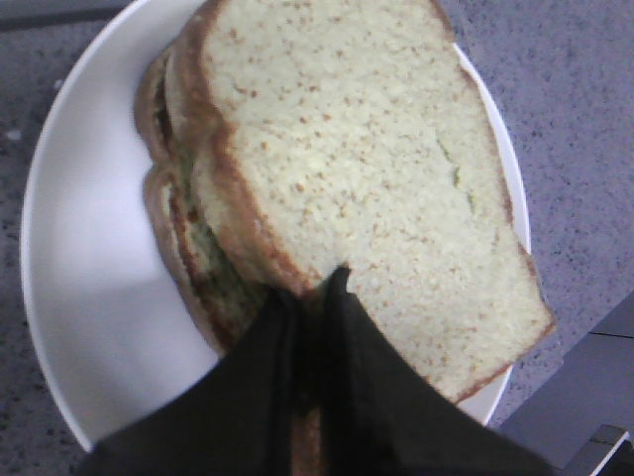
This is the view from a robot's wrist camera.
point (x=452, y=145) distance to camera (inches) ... 6.2
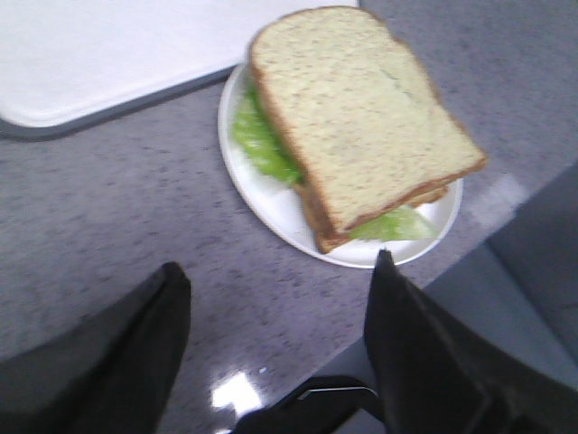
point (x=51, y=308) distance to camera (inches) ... 9.4
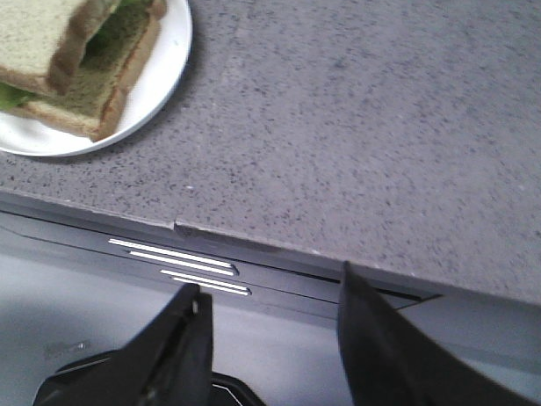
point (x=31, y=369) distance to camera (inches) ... 44.8
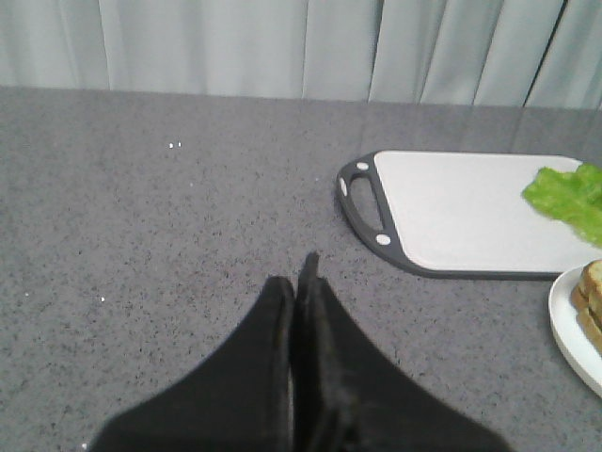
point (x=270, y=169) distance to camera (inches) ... 23.4
